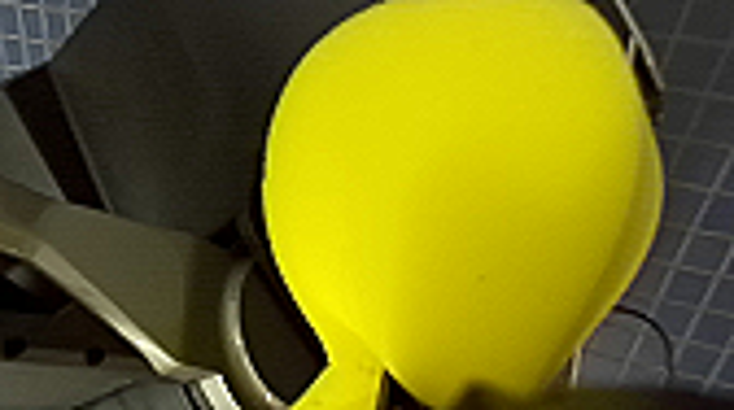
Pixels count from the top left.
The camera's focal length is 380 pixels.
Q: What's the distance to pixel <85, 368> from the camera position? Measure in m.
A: Looks like 0.167 m.
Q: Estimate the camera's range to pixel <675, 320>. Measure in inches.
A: About 19.9 in.
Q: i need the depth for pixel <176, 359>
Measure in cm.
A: I'd say 18.2 cm.
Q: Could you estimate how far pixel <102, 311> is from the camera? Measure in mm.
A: Pixel <102, 311> sits about 174 mm away.
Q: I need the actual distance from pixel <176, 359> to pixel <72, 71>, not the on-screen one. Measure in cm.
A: Approximately 33.5 cm.
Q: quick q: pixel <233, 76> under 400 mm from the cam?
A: Yes
